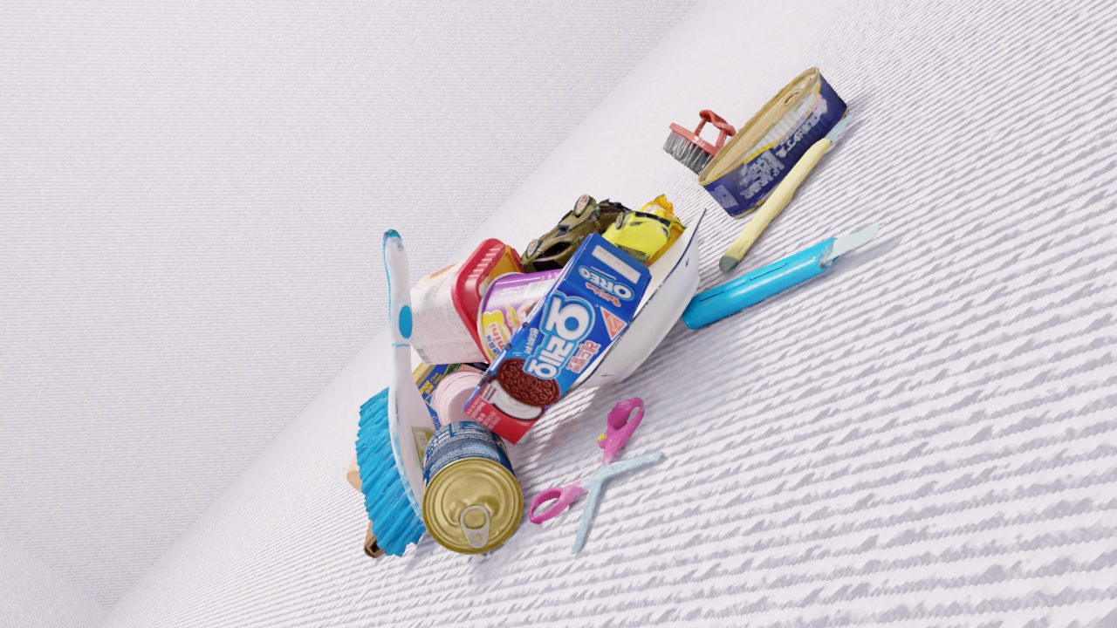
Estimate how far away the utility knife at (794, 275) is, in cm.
55.5
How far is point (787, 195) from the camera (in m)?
0.66
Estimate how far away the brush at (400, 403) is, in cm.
78.4
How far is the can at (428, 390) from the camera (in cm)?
95.0
